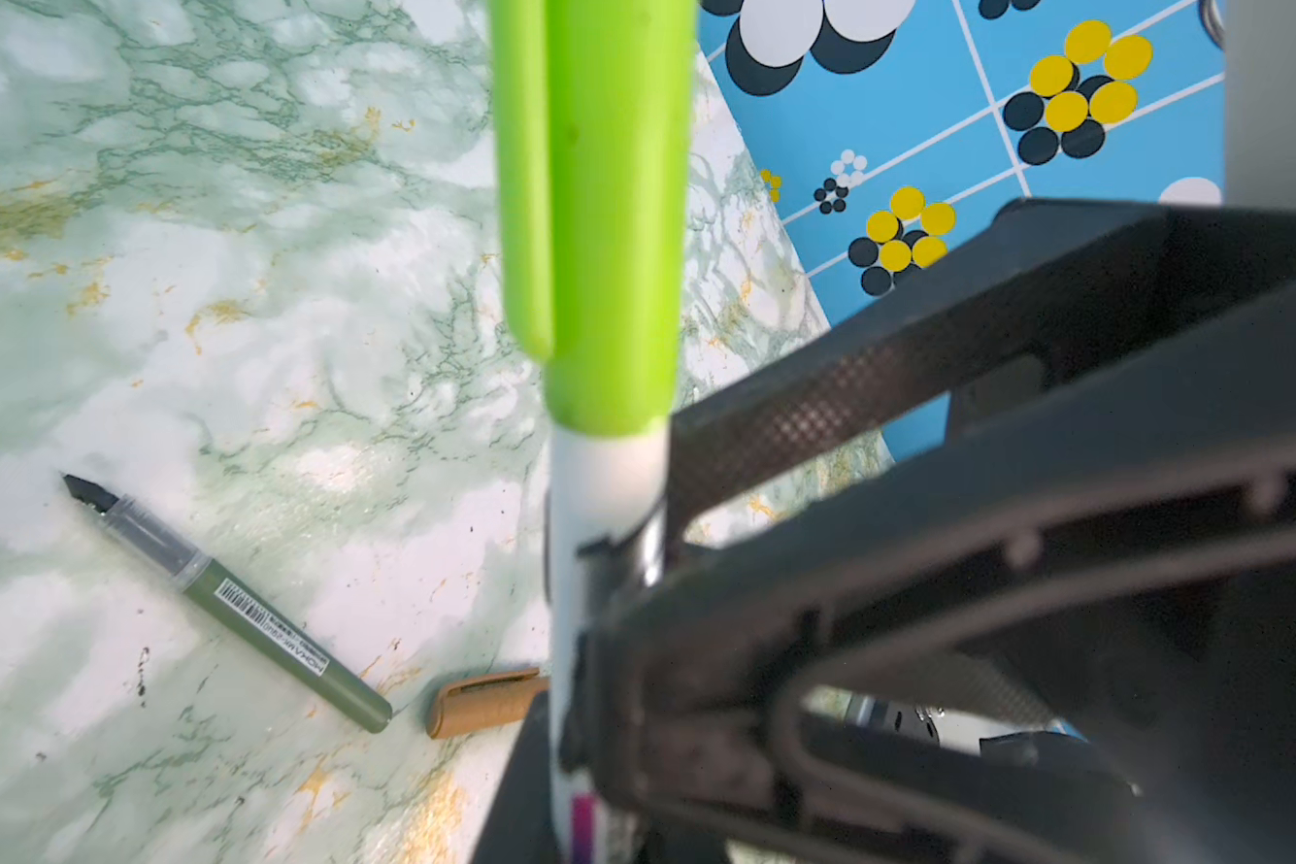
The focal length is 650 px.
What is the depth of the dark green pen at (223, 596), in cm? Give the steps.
Real size ≈ 12.1 cm
Endpoints: (73, 476), (386, 726)
Size in the image = √((386 − 73)² + (726 − 476)²) = 401 px
Distance from the camera = focal length × real size / size in the image = 650 × 12.1 / 401 = 19.6 cm
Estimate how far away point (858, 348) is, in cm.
6.9
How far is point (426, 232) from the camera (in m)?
0.31
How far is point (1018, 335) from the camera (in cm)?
7.4
